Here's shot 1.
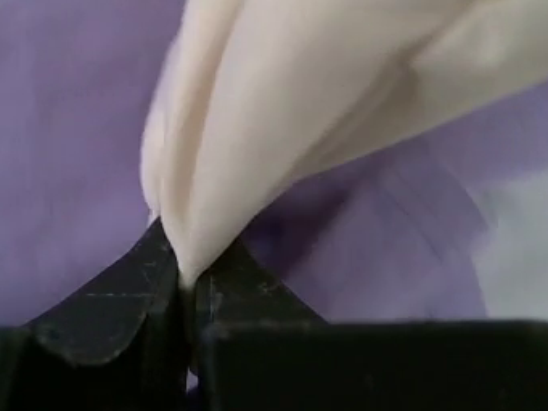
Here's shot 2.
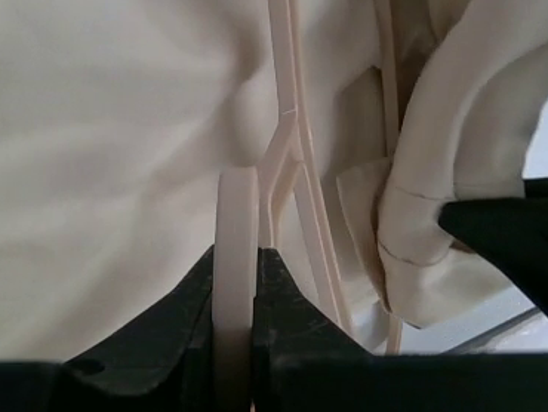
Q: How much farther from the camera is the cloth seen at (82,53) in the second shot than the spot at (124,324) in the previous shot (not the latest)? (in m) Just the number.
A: 0.140
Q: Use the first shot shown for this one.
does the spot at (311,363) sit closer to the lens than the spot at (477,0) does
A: yes
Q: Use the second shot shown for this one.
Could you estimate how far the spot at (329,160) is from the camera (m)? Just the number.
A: 0.291
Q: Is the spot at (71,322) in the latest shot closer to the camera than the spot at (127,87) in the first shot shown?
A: no
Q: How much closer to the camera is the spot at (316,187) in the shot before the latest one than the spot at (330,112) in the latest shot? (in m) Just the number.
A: 0.060
